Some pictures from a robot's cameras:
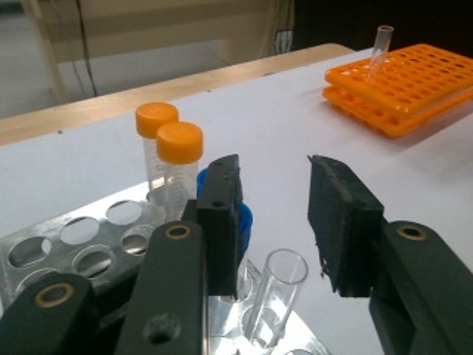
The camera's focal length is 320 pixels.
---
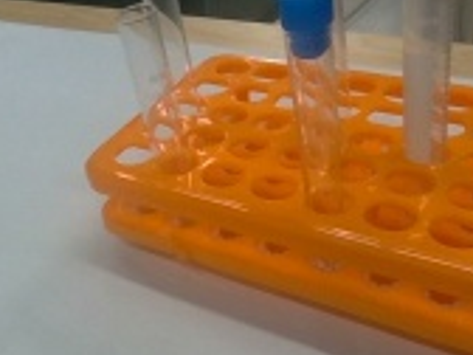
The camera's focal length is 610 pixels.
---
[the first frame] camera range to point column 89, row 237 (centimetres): 16.6
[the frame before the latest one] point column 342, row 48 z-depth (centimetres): 68.8
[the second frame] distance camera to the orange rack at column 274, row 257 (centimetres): 24.2
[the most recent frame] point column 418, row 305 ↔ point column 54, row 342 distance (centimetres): 14.2
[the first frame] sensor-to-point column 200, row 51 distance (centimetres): 240.4
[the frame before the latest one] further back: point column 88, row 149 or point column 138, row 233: point column 88, row 149
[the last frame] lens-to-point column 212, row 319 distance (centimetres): 25.0
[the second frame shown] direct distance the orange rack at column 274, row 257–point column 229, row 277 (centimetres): 3.6
